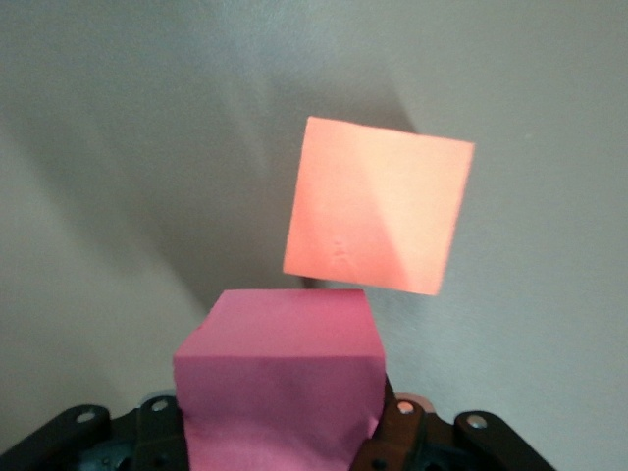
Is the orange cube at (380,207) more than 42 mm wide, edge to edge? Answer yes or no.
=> yes
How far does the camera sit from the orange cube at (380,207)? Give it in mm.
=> roughly 141 mm
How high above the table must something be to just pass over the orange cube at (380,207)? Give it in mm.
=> roughly 60 mm
